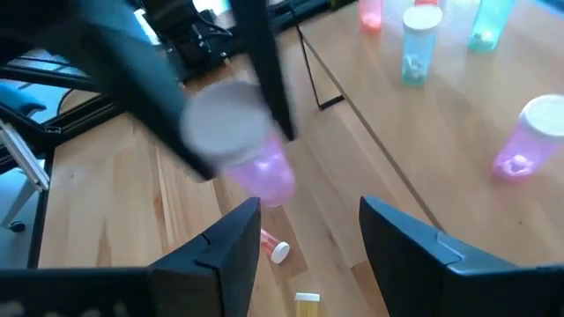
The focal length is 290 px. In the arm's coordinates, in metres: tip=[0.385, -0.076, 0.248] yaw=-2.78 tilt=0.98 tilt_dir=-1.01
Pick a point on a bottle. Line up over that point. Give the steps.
Bottle: pixel (251, 163)
Going straight down, the gripper lands at: (363, 300)
Error right in the picture: about -0.018 m
Error up in the picture: about 0.009 m
Picture right, in the arm's axes = (cos(yaw), sin(yaw)) = (cos(-2.78), sin(-2.78)) = (-0.935, -0.354)
Picture up, in the arm's axes = (-sin(yaw), cos(yaw)) = (0.354, -0.935)
Move = error right * picture right + error up * picture up = -0.018 * (-0.935, -0.354) + 0.009 * (0.354, -0.935) = (0.020, -0.002) m
Goal = tip + move = (0.385, -0.076) + (0.020, -0.002) = (0.405, -0.078) m
Length of the move = sqrt(0.020^2 + (-0.002)^2) = 0.02010 m
Lined up before moving (within 0.02 m)? 0.02010 >= 0.02, so no
